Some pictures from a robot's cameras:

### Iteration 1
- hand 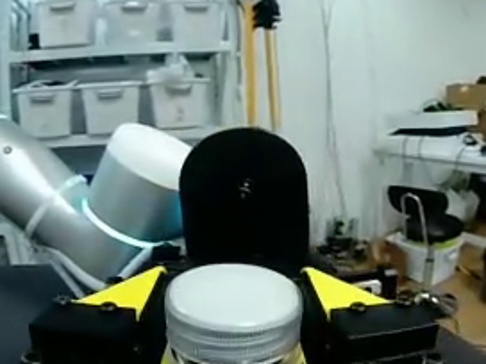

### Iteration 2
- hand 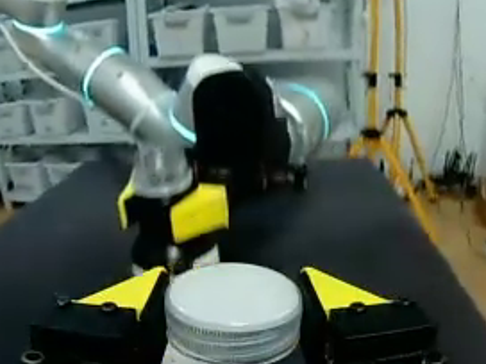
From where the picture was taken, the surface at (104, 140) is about 2.03 m away.
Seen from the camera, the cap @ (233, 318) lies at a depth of 0.09 m.
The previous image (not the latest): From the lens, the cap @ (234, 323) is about 0.09 m away.
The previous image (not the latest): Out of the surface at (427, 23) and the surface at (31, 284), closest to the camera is the surface at (31, 284).
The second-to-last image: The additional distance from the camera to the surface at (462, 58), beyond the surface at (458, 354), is 2.35 m.
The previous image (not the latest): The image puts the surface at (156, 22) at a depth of 1.63 m.
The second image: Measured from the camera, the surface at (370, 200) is 0.63 m away.
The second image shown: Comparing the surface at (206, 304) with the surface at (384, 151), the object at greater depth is the surface at (384, 151).
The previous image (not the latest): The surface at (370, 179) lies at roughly 2.57 m from the camera.
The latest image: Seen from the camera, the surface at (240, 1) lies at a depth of 1.93 m.
